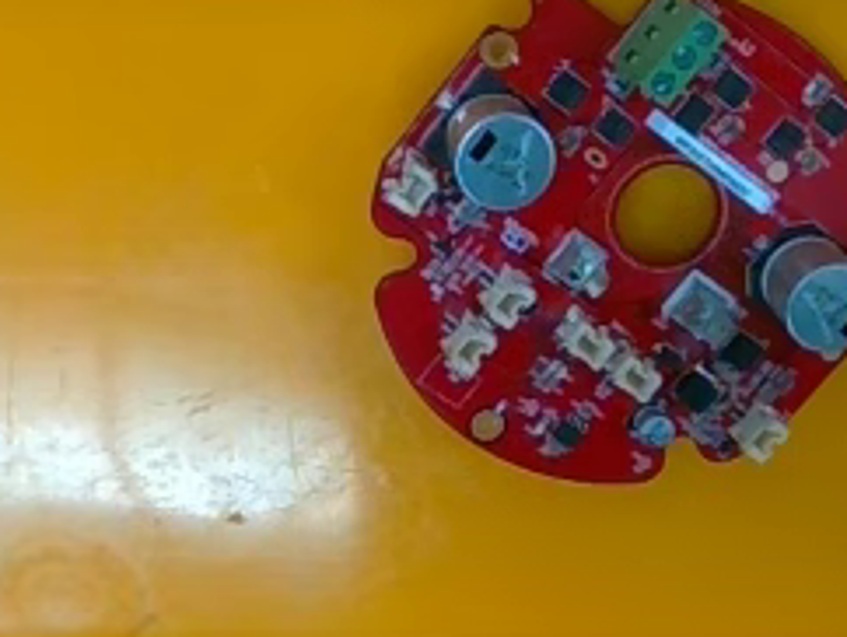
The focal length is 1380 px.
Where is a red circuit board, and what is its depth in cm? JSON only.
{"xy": [764, 103], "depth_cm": 23.2}
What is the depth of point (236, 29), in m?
0.237
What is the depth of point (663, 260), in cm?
24.8
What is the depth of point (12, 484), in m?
0.284
